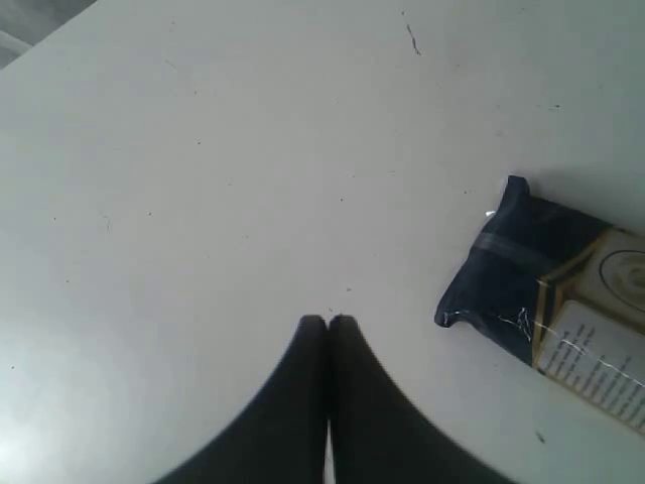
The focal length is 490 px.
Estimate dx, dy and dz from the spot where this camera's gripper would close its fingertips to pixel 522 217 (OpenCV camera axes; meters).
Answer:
(0.113, -0.033, 0.164)

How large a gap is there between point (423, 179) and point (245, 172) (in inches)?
6.19

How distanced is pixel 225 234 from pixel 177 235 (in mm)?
53

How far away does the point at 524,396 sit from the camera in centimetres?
28.0

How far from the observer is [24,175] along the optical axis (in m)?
0.581

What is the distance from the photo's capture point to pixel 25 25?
762 millimetres

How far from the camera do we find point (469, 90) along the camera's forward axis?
13.65 inches

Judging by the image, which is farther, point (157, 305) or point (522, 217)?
point (157, 305)

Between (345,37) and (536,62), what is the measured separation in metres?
0.155

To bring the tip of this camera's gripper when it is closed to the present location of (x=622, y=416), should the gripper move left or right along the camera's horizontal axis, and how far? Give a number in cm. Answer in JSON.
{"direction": "right", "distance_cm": 14.3}

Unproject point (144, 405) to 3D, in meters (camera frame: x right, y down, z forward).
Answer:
(-0.144, 0.152, 0.408)

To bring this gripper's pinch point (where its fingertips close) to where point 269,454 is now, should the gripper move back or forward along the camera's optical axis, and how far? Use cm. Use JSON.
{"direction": "back", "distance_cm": 5.5}

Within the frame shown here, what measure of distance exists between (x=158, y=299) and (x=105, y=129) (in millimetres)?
214

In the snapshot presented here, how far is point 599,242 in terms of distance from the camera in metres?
0.264

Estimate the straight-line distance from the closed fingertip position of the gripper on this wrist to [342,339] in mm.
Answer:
19

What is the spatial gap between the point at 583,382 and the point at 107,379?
1.217ft

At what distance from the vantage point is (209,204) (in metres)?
0.432

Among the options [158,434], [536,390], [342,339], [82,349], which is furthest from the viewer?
[82,349]

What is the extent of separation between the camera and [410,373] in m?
0.312

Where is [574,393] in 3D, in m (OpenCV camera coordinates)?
(0.129, 0.089, 0.255)

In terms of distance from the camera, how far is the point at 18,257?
54.1cm

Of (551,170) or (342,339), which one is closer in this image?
(342,339)

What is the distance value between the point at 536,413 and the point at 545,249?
9.1 cm

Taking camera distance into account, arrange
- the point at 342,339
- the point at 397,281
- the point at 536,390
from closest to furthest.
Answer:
the point at 342,339 < the point at 536,390 < the point at 397,281

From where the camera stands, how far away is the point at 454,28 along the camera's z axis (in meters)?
0.367

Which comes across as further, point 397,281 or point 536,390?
point 397,281

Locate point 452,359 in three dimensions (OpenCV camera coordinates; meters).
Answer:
(0.079, 0.085, 0.303)
